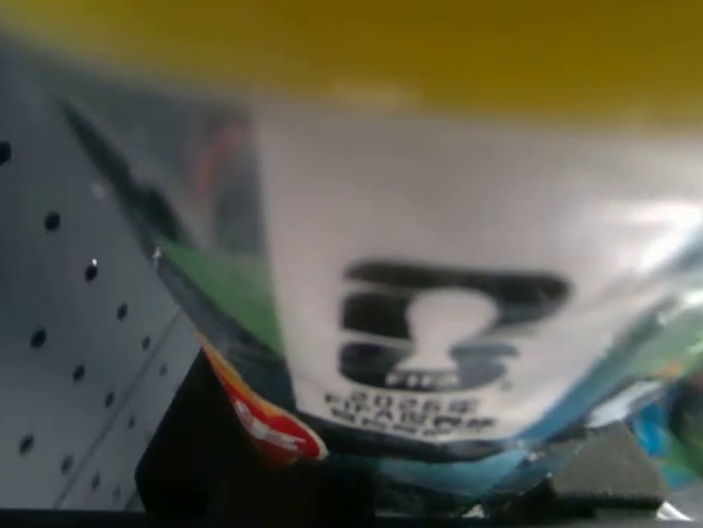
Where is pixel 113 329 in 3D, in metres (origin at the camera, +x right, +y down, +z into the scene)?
(-0.085, 0.023, 0.168)

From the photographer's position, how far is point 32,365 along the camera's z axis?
0.14m

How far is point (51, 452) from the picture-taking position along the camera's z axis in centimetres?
15.4

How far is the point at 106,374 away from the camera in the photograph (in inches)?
6.73

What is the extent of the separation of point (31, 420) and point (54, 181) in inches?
2.91

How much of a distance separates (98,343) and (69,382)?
16 mm

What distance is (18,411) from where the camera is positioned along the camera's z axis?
13.6cm

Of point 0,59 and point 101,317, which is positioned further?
point 101,317

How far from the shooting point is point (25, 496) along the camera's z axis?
5.81 inches

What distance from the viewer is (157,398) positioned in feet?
0.70

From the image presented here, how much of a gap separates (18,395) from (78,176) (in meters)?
0.07

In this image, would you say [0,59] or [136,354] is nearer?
[0,59]

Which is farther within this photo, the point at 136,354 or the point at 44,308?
the point at 136,354

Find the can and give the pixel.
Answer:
(451, 294)

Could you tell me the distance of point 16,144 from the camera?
114mm

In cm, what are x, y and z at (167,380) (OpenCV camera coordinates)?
(-8.4, 5.3, 21.6)

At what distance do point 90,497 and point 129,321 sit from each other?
0.07 meters

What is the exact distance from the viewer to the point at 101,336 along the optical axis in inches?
6.40
